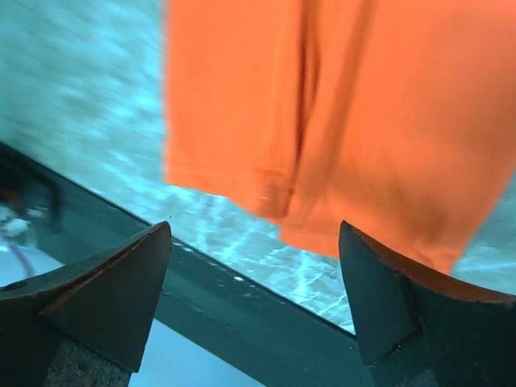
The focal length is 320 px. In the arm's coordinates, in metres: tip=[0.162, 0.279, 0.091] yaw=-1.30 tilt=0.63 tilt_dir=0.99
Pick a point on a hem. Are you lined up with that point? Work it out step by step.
Hem: pixel (310, 239)
Spot straight below the gripper: (297, 187)
Error right in the picture ≈ 0.009 m
Error up in the picture ≈ -0.038 m
Picture right, in the arm's axes = (cos(yaw), sin(yaw)) = (cos(-1.30), sin(-1.30)) = (0.267, -0.964)
Picture up, in the arm's axes = (-sin(yaw), cos(yaw)) = (0.964, 0.267)
Move = error right · picture right + error up · picture up = 0.009 · (0.267, -0.964) + (-0.038) · (0.964, 0.267) = (-0.034, -0.019) m
Goal = tip + move = (0.162, 0.279) + (-0.034, -0.019) = (0.128, 0.260) m
Distance to move = √((-0.034)² + (-0.019)²) = 0.039 m
Lined up (within 0.02 m)? 0.039 ≥ 0.02, so no
